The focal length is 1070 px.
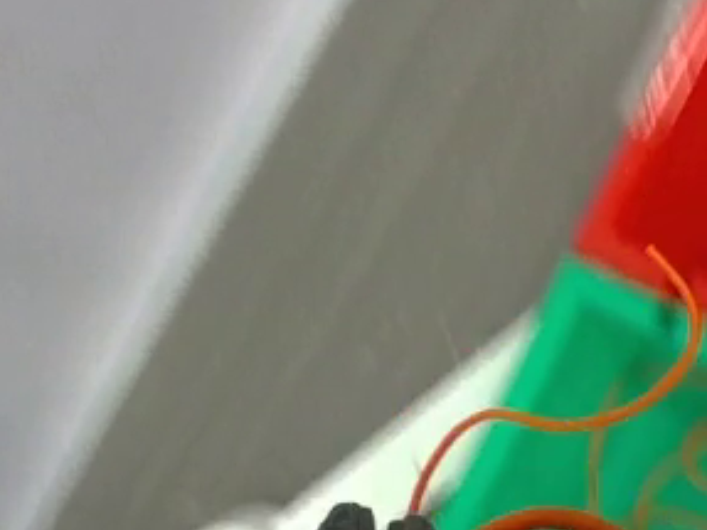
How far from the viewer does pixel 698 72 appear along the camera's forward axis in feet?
0.970

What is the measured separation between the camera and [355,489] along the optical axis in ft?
1.281

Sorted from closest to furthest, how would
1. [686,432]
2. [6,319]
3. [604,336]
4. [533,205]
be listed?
[604,336], [686,432], [533,205], [6,319]

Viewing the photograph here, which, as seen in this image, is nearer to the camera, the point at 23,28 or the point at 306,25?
the point at 23,28

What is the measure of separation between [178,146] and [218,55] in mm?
43

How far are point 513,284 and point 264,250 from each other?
0.123m

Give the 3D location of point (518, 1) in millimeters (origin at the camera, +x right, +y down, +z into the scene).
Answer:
(64, -100, 424)

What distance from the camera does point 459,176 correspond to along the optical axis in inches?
16.67

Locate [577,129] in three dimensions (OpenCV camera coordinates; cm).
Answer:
(8.3, -4.9, 39.9)

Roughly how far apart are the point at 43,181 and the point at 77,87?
0.136 ft

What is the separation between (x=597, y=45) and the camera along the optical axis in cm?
40.1

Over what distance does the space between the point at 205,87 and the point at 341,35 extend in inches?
2.48

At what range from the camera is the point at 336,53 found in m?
0.472

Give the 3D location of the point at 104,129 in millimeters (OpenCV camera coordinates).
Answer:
(-103, -55, 457)

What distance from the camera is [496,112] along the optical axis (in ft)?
1.376

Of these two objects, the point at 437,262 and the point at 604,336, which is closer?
the point at 604,336

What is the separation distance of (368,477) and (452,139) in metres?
0.138

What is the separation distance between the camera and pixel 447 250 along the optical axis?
16.56 inches

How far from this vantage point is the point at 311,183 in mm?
465

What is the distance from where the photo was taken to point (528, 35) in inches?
16.49

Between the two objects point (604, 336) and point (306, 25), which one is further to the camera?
point (306, 25)

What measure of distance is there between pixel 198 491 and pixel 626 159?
0.257m

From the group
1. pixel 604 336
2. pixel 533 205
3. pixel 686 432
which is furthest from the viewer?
pixel 533 205
